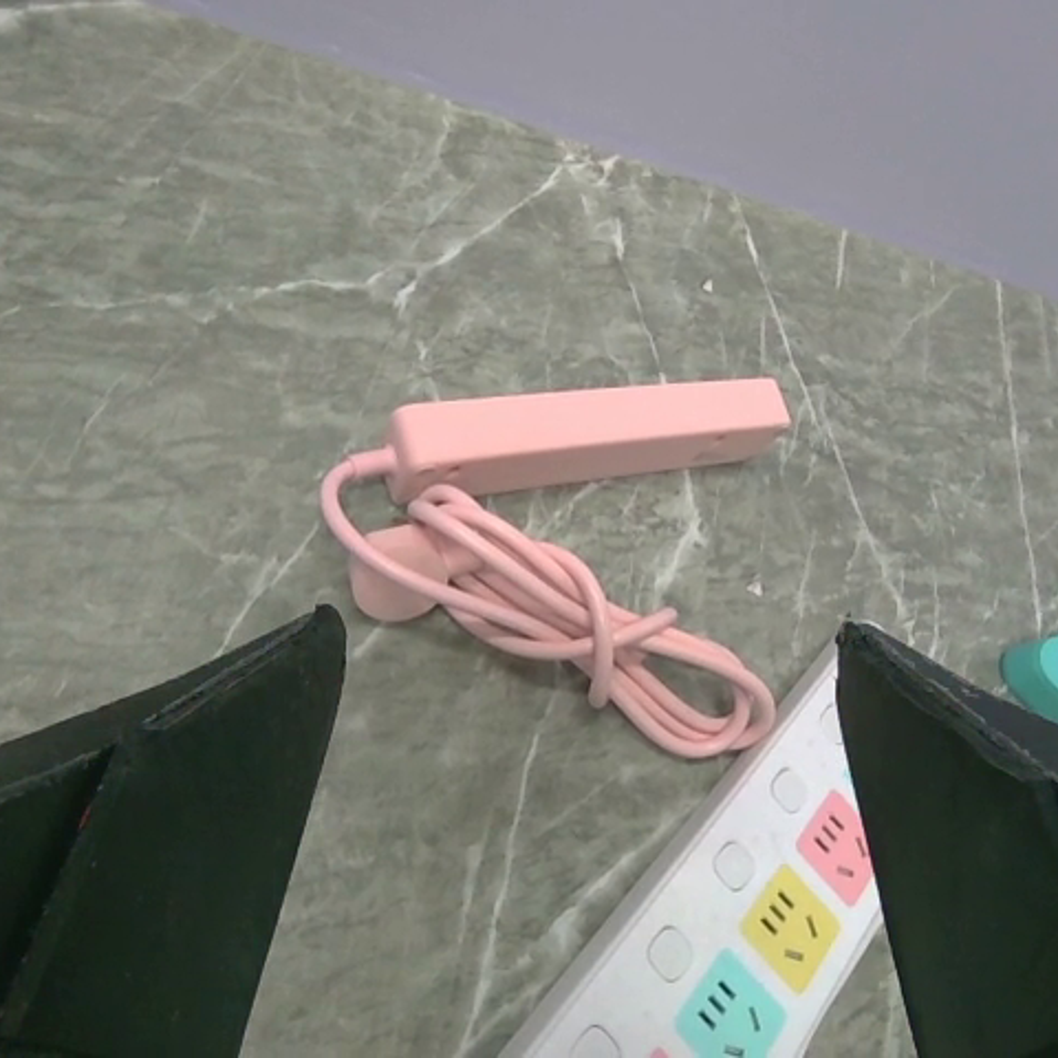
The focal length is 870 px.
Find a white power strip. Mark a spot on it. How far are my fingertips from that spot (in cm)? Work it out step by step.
Where the fingertips would meet: at (586, 637), depth ≈ 14.9 cm
White power strip: at (735, 942), depth ≈ 31.4 cm
Ahead = object depth − fingertip depth = 31.4 − 14.9 = 16.5 cm
Right of the fingertips ≈ 4.8 cm
Down from the fingertips ≈ 13.1 cm
Straight-line distance = √(ahead² + right² + down²) = √(16.5² + 4.8² + 13.1²) = 21.6 cm
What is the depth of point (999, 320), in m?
0.644
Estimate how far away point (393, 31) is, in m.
0.463
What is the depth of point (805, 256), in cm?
57.4
